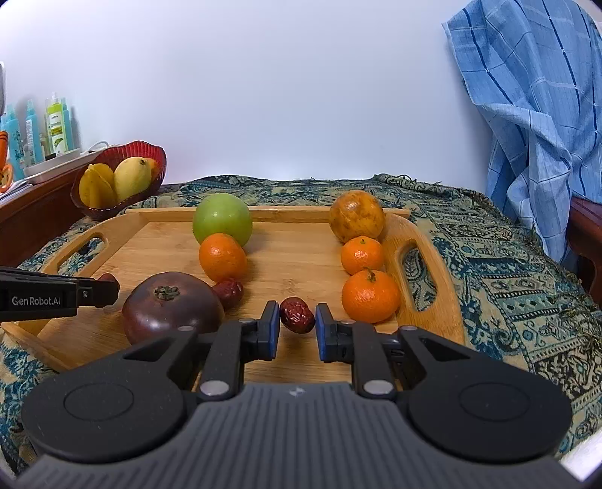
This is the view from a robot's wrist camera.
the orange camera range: 21 centimetres.
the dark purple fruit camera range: 14 centimetres.
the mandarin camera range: 18 centimetres.
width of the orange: 4 centimetres.
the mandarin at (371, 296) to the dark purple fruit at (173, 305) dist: 12 centimetres.
